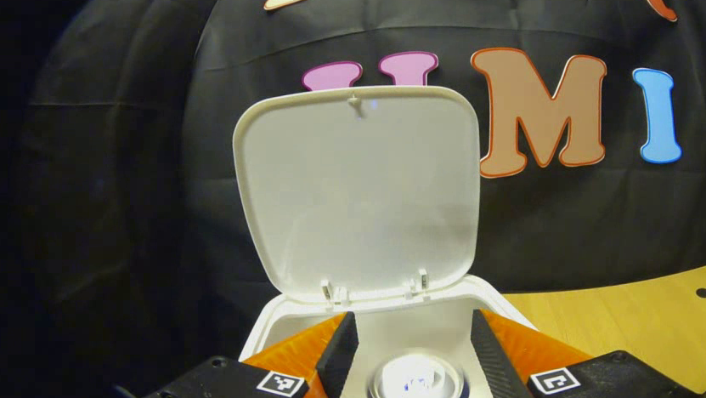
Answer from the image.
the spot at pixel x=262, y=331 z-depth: 0.188 m
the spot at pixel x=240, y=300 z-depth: 0.813 m
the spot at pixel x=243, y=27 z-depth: 0.603 m
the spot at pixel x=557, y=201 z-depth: 0.460 m
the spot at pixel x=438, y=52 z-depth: 0.461 m
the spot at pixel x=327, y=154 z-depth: 0.194 m
